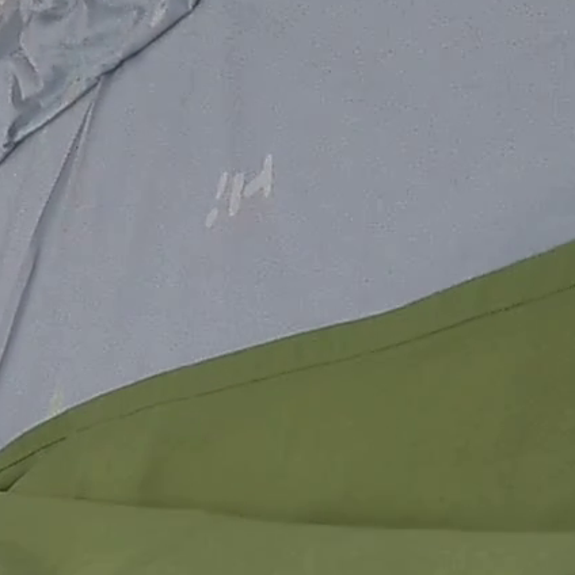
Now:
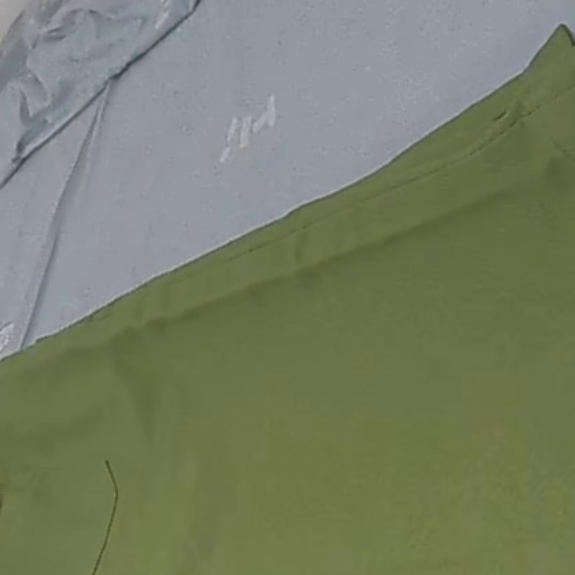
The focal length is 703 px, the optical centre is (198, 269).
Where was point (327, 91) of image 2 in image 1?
[335, 171]
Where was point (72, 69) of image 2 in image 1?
[65, 57]
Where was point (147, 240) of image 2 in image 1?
[124, 298]
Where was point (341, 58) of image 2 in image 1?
[354, 128]
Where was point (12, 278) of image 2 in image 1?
out of view
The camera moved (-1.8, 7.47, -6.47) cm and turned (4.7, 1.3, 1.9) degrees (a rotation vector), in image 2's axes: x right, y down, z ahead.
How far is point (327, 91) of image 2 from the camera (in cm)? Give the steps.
Match in image 1: (335, 171)
Lens distortion: small
With the camera's turn undone = (335, 171) rotated by (-4.7, -1.3, -1.9) degrees = (315, 225)
Parallax in y = 225 - 91 = 134 px
Pixels from centre = 225 - 269 = -44 px
Depth = (focal length · move down - pixels from centre · move ahead) / parallax = (703 · 7.47 - (-44) · (-6.47)) / 134 = (5251.41 - 284.68) / 134 = 4966.73 / 134 = 37.1 cm
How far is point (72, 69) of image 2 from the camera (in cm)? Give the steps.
Match in image 1: (65, 57)
Lens distortion: too large to triangulate
Estimated depth ≈ 82.3 cm
